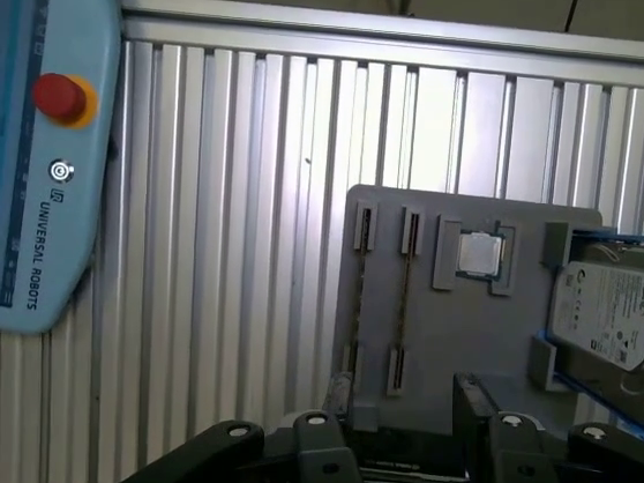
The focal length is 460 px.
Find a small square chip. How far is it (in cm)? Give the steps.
Pixel: (481, 255)
Endpoints: (478, 276), (481, 232)
Size in the image = √((481 − 478)² + (276 − 232)²) = 44 px
Real size ≈ 3.4 cm
Depth = focal length × real size ÷ size in the image = 460 × 3.4 ÷ 44 = 35.5 cm
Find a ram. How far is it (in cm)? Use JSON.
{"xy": [404, 304], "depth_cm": 36.0}
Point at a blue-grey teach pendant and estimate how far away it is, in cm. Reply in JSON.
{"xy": [46, 155], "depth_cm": 32.3}
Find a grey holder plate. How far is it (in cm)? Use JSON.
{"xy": [462, 329], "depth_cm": 36.8}
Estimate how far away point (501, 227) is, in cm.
35.4
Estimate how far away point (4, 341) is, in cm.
36.7
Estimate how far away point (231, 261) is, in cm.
36.6
